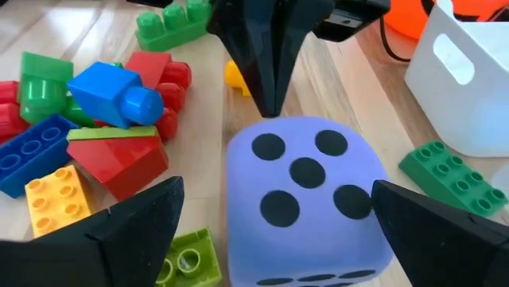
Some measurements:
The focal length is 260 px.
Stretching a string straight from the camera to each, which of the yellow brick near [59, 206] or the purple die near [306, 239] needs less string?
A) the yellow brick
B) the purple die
B
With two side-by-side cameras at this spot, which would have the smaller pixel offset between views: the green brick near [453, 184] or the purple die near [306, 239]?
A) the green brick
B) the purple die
A
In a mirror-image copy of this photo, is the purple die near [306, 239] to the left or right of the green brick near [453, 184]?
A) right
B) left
A
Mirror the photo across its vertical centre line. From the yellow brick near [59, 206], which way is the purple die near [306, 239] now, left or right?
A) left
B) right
A
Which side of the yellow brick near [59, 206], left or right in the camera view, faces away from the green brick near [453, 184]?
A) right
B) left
B
